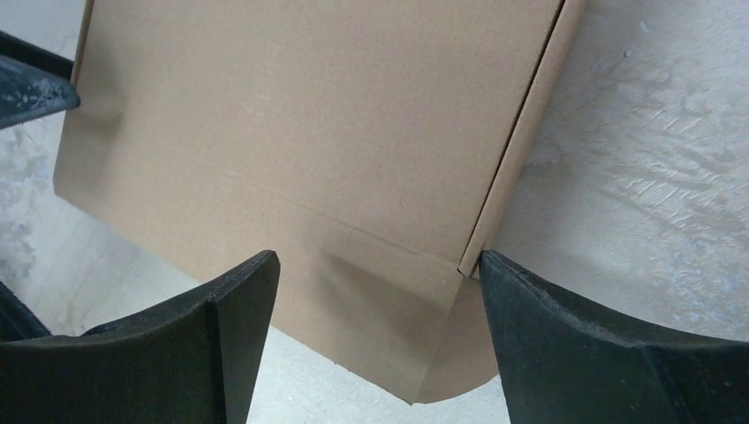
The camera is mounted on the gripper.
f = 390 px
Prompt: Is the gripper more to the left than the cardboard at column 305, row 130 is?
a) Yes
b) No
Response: b

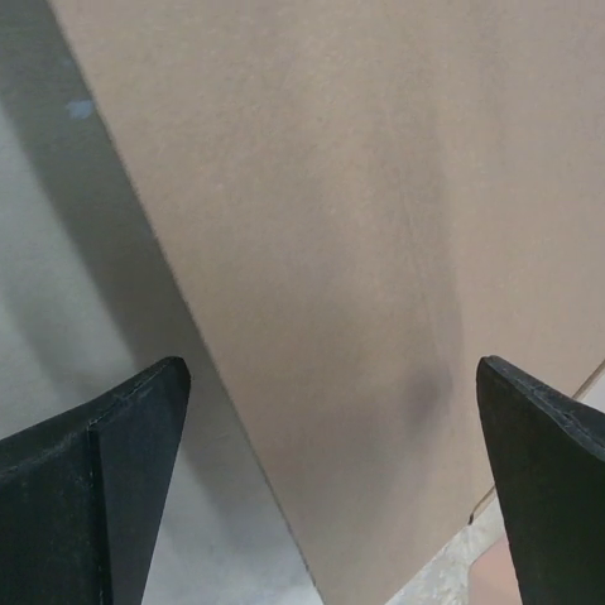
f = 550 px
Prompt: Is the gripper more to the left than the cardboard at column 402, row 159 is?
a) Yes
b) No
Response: a

